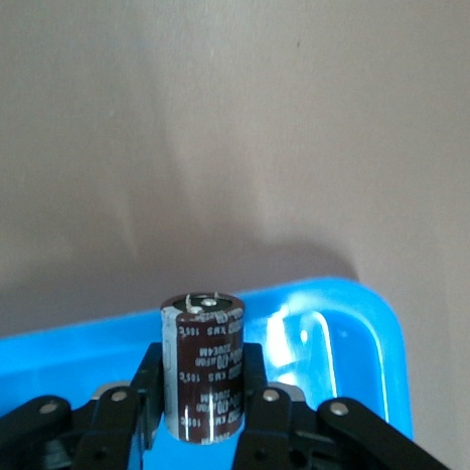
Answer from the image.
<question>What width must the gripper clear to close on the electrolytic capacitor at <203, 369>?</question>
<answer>It measures about 2.7 cm.</answer>
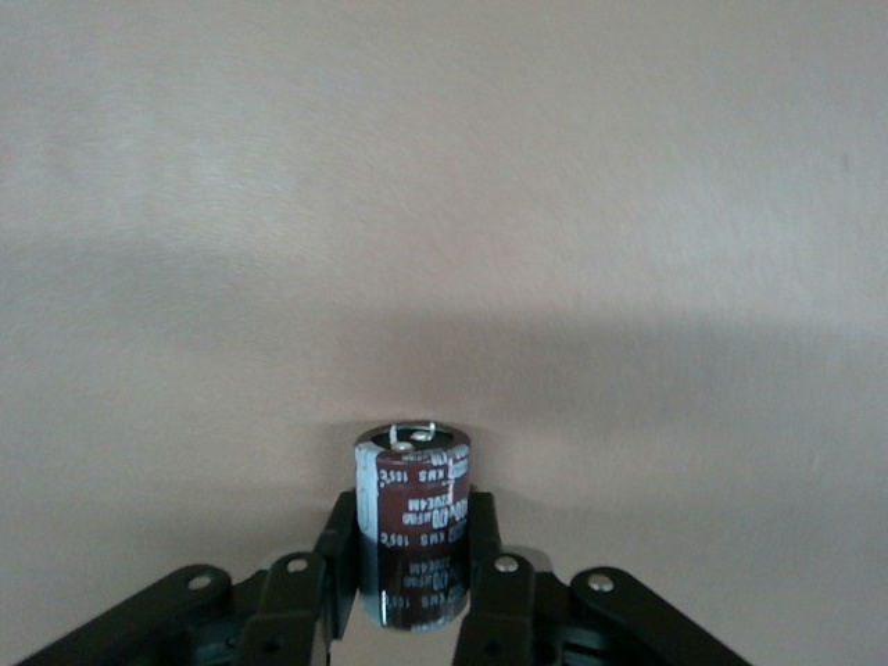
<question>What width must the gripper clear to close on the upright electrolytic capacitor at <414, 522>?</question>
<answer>It measures about 2.7 cm.</answer>
